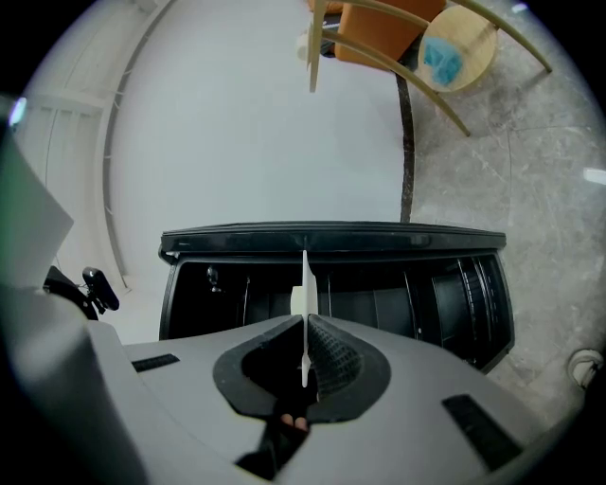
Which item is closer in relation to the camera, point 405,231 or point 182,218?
point 405,231

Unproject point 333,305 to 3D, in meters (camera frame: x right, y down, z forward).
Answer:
(0.109, 0.242, 0.533)

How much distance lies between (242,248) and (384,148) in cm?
107.0

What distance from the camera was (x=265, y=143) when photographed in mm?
767

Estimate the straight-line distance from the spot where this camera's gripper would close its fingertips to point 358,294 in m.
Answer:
0.516

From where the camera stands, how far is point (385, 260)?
0.904ft

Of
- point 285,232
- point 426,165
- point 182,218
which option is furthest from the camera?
point 182,218

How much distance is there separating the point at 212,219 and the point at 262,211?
1.232 ft

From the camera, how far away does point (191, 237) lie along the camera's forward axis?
0.244m

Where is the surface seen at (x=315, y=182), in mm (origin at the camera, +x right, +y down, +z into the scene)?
(62, -392, 861)

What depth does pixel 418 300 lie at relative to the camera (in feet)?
1.557

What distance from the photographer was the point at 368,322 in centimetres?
50.2

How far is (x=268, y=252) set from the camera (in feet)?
0.833

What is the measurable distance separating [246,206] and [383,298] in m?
0.927

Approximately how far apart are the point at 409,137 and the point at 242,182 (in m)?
1.209

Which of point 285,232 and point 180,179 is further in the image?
point 180,179

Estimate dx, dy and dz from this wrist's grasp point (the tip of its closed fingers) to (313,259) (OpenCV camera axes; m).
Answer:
(0.021, -0.026, 0.151)

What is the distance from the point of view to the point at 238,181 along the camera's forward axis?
83.1 centimetres

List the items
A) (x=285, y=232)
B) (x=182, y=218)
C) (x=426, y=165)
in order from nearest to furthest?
(x=285, y=232)
(x=426, y=165)
(x=182, y=218)

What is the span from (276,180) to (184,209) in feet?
2.413

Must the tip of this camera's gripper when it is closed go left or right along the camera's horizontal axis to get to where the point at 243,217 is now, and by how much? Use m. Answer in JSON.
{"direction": "left", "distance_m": 0.411}

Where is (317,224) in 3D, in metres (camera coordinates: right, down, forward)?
(0.020, -0.035, 0.245)

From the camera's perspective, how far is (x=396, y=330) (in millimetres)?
480

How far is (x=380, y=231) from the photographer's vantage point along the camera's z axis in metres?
0.240

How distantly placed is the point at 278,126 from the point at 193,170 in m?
0.656

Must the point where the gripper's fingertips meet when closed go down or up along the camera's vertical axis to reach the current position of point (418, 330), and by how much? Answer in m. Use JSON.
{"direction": "down", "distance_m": 0.293}
